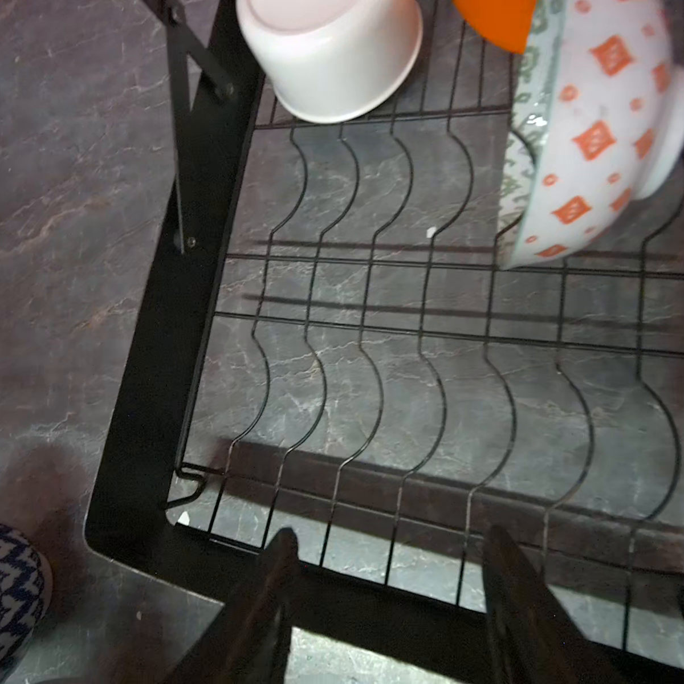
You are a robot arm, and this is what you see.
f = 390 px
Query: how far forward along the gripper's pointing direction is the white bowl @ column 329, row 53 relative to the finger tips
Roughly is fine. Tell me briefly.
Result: Something like 188 mm.
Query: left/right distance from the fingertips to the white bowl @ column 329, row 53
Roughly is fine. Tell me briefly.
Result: Close to 27 mm to the left.
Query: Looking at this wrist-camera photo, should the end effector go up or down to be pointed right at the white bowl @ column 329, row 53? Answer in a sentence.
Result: That's a move up.
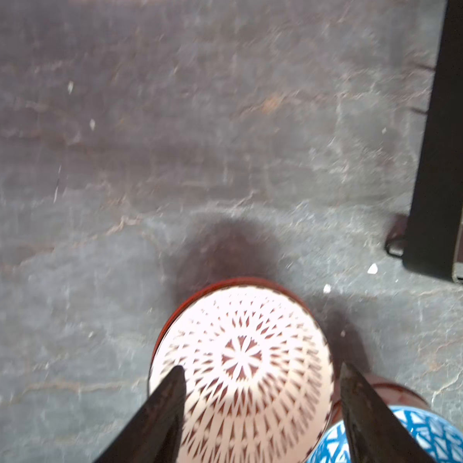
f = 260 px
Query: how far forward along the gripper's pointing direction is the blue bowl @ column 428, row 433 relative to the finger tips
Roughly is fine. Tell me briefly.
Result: Something like 34 mm.
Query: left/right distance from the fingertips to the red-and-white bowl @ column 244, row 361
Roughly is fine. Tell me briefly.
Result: Close to 13 mm to the left.
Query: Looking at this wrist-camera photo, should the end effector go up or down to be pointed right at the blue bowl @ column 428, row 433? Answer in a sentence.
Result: That's a move down.
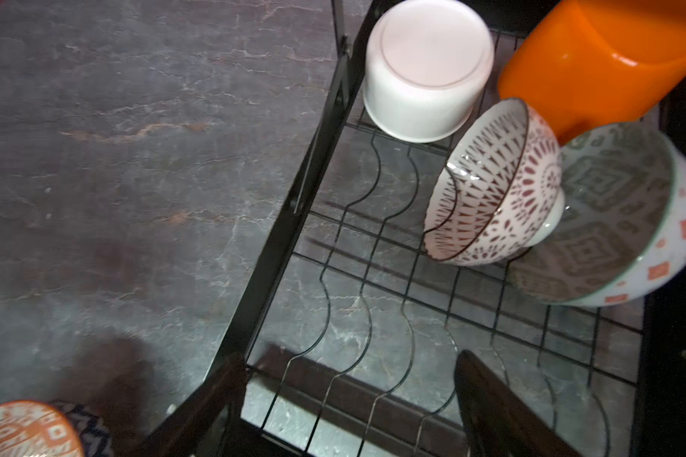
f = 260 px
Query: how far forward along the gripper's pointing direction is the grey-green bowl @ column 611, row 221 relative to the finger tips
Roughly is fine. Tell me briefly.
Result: Something like 105 mm.
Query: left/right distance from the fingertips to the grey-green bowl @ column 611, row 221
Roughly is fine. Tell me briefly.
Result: Close to 196 mm to the right.
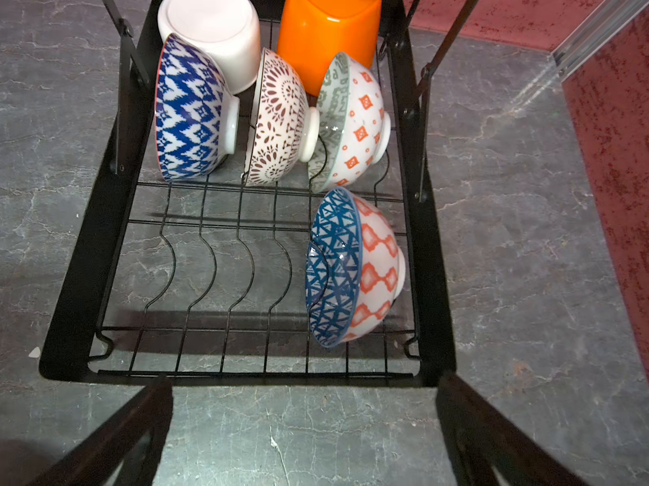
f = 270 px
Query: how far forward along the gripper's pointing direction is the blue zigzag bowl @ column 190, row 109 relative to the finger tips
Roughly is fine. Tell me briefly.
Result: Something like 163 mm.
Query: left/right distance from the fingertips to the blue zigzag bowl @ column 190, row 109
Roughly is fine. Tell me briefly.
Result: Close to 80 mm to the left.
